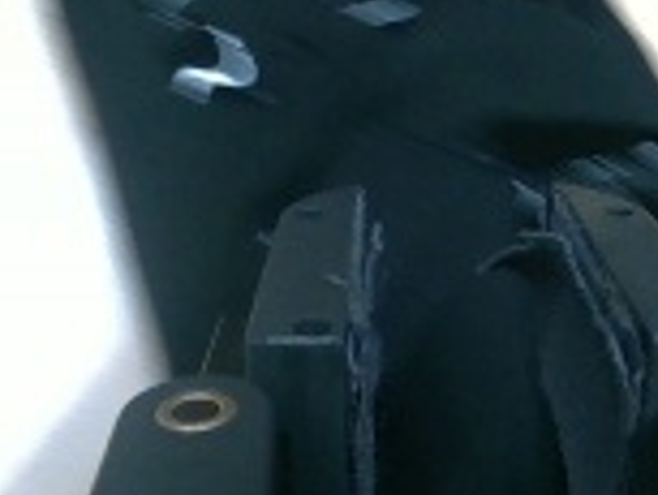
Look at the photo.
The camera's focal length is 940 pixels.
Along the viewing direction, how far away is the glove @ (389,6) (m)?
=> 0.171 metres.
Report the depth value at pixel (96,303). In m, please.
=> 0.144 metres.
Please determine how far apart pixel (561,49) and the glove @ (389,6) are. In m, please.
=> 0.032 metres.
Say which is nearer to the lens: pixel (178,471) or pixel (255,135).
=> Pixel (178,471).
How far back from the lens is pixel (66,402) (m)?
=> 0.138 metres.
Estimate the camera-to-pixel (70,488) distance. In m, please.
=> 0.133 metres.
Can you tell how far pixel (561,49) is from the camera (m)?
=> 0.168 metres.
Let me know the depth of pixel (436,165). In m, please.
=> 0.160 metres.
